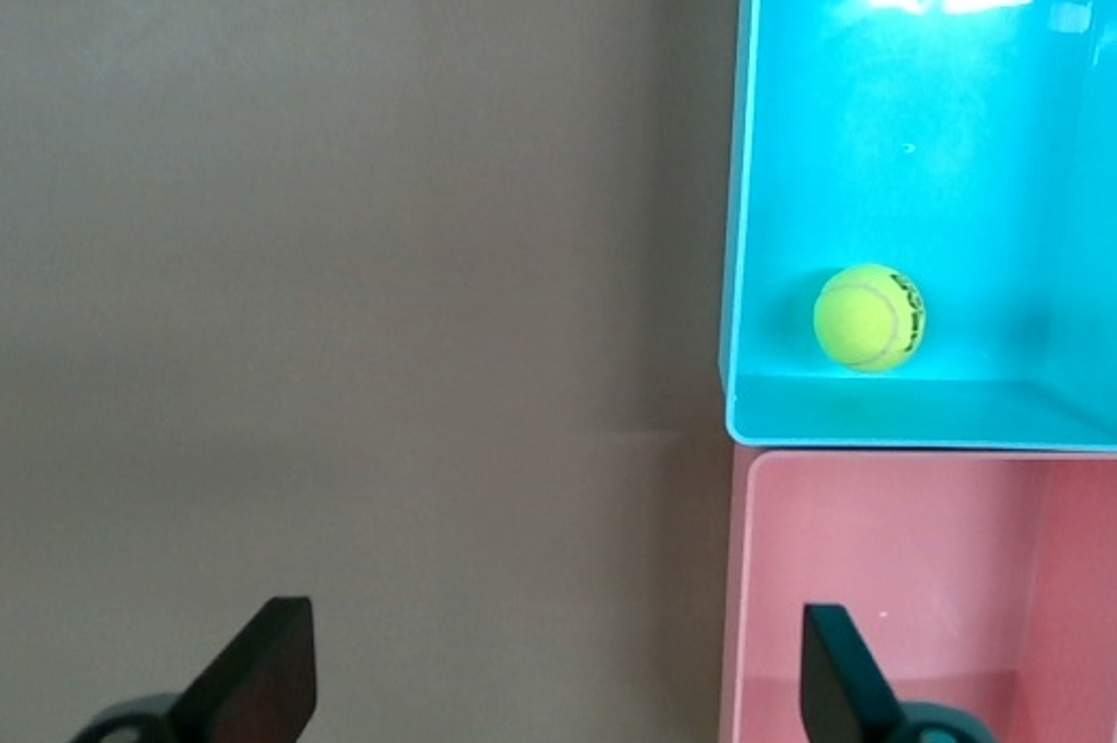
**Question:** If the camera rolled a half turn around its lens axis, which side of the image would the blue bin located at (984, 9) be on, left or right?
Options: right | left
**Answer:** left

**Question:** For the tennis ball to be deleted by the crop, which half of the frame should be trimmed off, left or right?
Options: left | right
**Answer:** right

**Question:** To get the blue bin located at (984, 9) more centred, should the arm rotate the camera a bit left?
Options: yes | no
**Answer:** no

